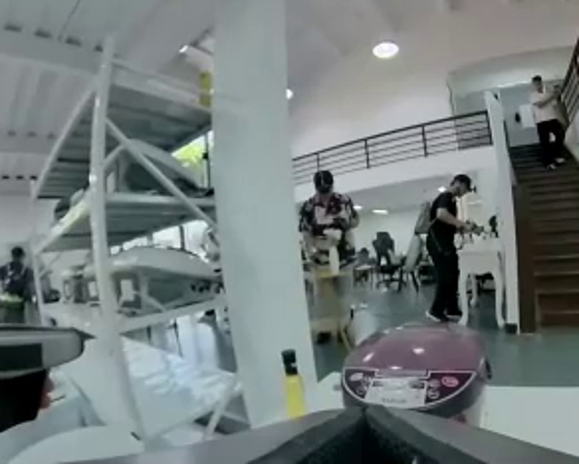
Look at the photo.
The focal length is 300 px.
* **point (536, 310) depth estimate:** 75.1 inches.
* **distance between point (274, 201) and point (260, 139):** 9.7 inches.
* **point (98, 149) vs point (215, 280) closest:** Point (98, 149).
